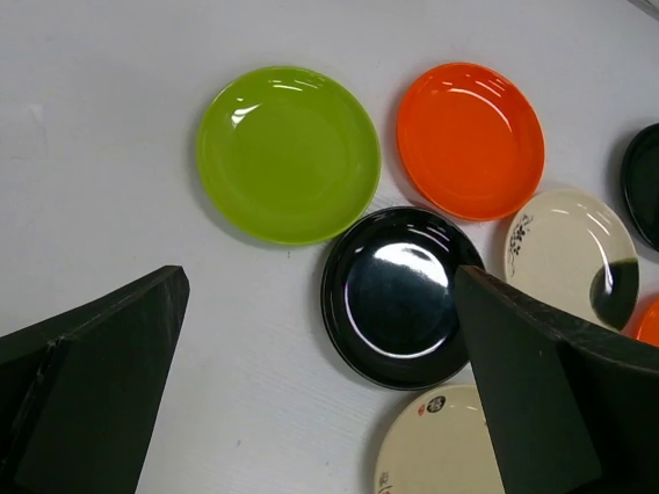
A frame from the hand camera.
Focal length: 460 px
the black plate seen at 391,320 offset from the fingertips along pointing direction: 3.7 inches.
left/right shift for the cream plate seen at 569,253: Right: 9.1 inches.
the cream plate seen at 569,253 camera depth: 17.2 inches.
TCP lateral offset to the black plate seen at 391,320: Right: 2.0 inches.
